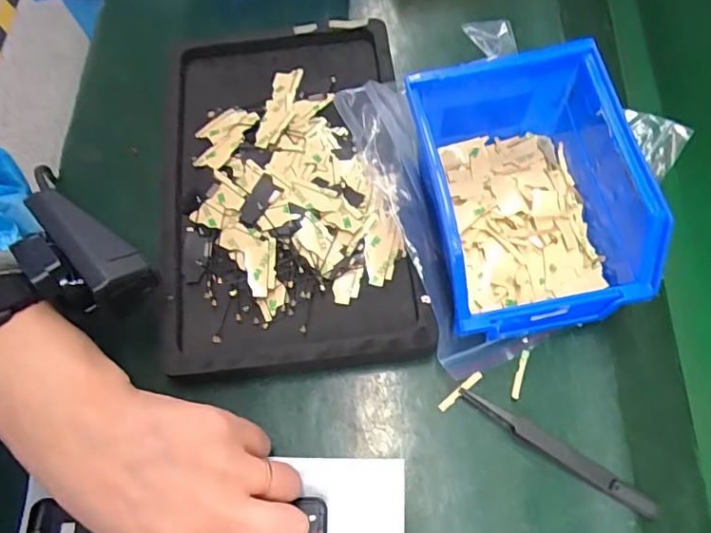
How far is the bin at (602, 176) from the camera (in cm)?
30.2
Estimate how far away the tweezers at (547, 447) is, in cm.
28.3
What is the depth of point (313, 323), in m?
0.334
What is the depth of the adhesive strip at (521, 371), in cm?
30.1
